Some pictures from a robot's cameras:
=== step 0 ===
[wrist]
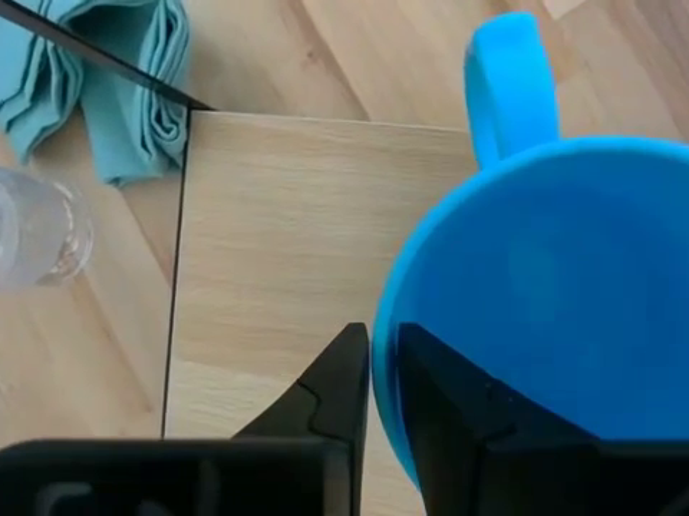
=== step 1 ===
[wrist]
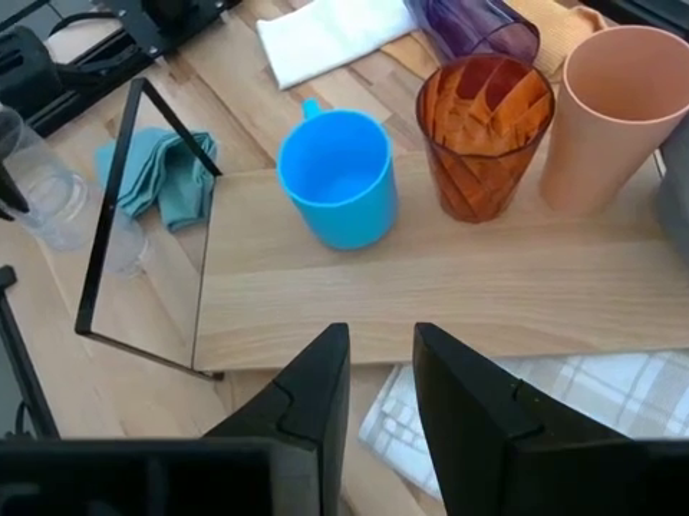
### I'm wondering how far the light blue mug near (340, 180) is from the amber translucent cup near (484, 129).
They're about 13.2 cm apart.

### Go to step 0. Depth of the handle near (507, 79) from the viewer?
That's 9.8 cm.

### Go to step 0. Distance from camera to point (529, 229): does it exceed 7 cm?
Yep

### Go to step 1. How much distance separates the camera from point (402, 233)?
Around 41.4 cm.

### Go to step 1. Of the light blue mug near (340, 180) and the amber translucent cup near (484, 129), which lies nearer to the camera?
It's the amber translucent cup.

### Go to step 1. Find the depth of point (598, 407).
Somewhere near 35.0 cm.

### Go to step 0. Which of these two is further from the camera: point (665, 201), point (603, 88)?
That's point (603, 88).

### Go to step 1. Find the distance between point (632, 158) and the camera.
It's 30.6 cm away.

